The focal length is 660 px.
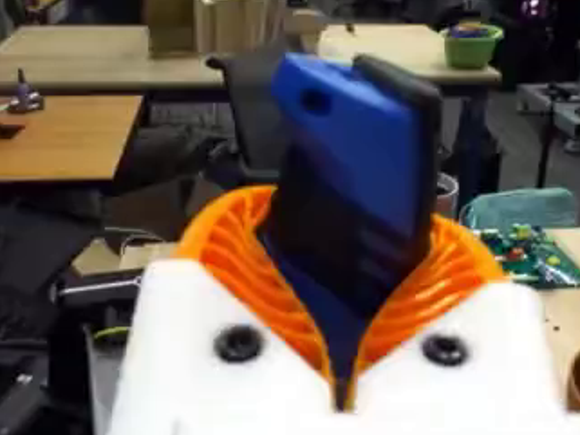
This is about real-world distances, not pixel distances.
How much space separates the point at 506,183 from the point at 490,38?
115.1 centimetres

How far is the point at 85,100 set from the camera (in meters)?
1.933

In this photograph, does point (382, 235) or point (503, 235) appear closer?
point (382, 235)

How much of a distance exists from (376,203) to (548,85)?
475.2cm

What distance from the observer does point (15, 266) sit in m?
0.849

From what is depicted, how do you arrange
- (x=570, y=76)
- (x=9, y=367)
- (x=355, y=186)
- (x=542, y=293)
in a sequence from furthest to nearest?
(x=570, y=76), (x=542, y=293), (x=9, y=367), (x=355, y=186)

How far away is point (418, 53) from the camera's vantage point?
2699mm

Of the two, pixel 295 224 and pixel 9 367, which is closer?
pixel 295 224

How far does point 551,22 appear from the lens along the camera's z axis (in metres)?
4.866

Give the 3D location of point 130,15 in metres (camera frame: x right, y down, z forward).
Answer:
(-1.159, -1.481, 4.783)

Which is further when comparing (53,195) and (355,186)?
(53,195)

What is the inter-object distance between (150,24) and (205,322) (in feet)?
8.376

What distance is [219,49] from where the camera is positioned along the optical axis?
8.607 ft

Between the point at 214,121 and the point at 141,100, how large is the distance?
1976 mm

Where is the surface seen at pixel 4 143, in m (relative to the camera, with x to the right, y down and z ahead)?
(-0.683, -0.180, 1.611)

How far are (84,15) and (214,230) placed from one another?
5415 millimetres

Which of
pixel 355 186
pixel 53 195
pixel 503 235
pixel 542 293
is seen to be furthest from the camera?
pixel 53 195

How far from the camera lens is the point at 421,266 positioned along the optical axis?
0.549 feet

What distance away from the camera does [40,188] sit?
4.684 feet

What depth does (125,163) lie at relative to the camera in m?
1.581

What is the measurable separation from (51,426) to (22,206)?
62.1cm

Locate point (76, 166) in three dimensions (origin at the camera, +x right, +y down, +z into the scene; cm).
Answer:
(-46.9, -11.4, 148.0)

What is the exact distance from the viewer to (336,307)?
17.5cm
